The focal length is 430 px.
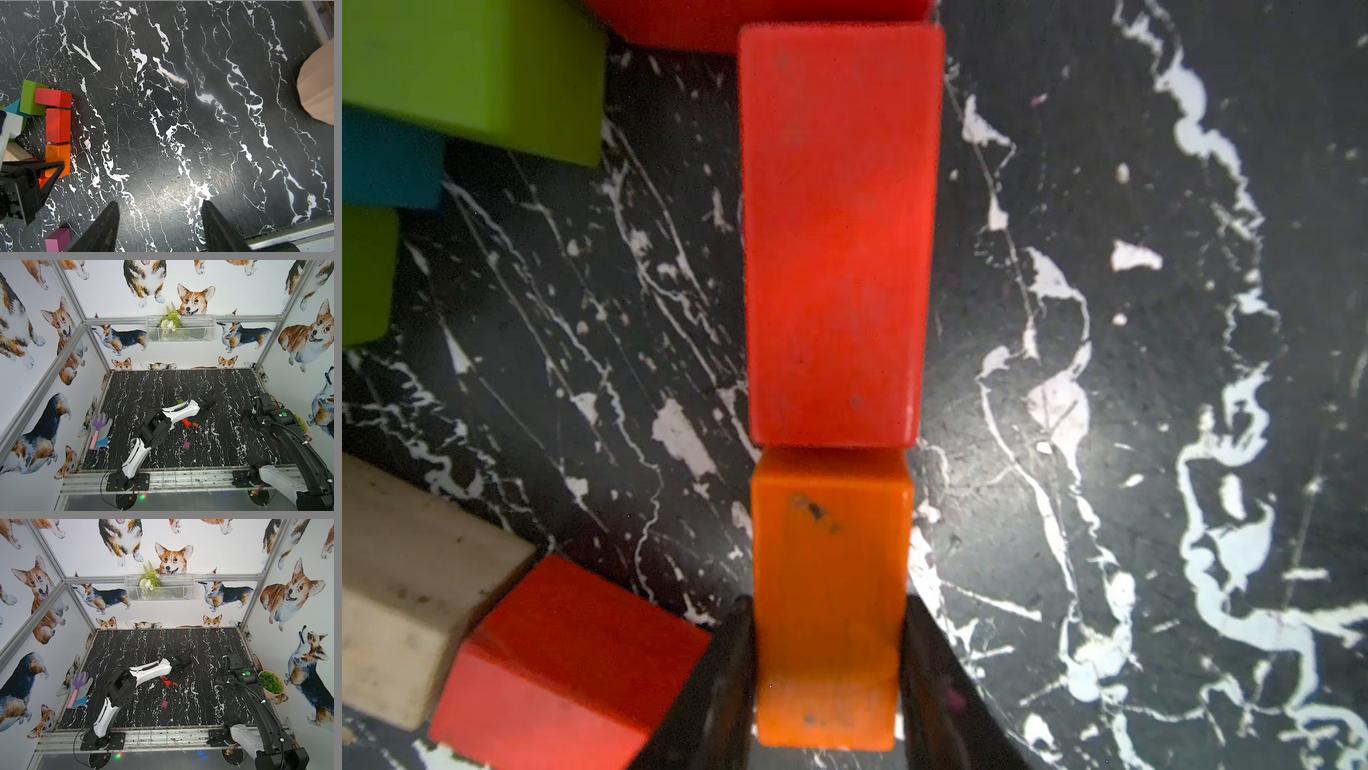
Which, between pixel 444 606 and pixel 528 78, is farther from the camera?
pixel 444 606

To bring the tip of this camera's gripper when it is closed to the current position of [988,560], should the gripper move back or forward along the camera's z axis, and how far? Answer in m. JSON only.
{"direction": "forward", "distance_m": 0.019}

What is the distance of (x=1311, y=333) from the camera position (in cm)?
10.1

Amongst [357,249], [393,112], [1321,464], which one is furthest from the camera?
[1321,464]

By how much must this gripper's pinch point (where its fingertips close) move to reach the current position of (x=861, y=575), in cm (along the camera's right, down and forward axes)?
(0.6, -1.6, -1.6)

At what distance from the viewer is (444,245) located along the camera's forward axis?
0.090m

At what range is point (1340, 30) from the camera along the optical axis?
0.282ft

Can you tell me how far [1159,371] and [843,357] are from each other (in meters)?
0.079

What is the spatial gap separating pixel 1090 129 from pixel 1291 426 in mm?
82

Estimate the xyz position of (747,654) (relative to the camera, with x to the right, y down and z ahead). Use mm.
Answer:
(-20, 47, 80)

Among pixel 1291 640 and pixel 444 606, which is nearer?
pixel 444 606

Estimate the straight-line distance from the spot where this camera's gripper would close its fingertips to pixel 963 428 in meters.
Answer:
0.051

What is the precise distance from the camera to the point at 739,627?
82mm

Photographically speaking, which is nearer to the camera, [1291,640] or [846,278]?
[846,278]

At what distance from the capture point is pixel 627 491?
10.7 cm

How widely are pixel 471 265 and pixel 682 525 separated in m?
0.075

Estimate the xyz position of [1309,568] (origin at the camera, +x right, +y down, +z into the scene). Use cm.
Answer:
(11.6, 4.4, 11.8)

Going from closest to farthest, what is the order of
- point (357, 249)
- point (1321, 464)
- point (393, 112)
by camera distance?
1. point (393, 112)
2. point (357, 249)
3. point (1321, 464)

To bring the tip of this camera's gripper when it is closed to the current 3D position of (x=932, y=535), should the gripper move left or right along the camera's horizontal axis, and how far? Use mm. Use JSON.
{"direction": "right", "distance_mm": 25}

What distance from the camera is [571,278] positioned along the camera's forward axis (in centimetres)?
9.3

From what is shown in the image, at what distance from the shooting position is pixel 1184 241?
0.095 m

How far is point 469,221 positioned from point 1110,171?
0.137 m

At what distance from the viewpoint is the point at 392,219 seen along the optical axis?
87 mm

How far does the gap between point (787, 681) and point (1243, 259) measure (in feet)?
0.412

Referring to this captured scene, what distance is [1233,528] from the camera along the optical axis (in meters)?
0.114

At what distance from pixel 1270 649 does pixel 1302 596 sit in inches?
0.64

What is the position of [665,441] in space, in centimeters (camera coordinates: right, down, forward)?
(-4.7, 1.3, 10.3)
